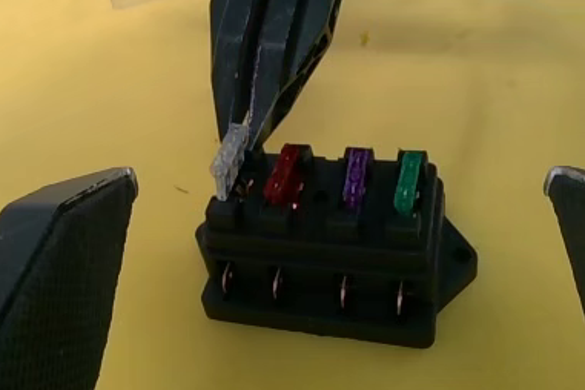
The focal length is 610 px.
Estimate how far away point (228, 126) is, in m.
0.172
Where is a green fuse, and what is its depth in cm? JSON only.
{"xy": [404, 198], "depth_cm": 15.1}
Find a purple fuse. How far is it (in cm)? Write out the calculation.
Location: (361, 157)
Opposite edges: (354, 211), (359, 149)
Size in pixels = sqrt((359 - 354)^2 + (211 - 149)^2) = 62 px
Real size ≈ 1.7 cm
Depth = focal length * real size / size in pixels = 610 * 1.7 / 62 = 16.7 cm
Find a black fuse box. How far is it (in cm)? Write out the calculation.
Location: (303, 260)
Opposite edges: (204, 223), (475, 257)
Size in pixels = sqrt((475 - 204)^2 + (257 - 223)^2) = 273 px
Real size ≈ 7.6 cm
Depth = focal length * real size / size in pixels = 610 * 7.6 / 273 = 17.0 cm
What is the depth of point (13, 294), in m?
0.063
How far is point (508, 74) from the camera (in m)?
0.234
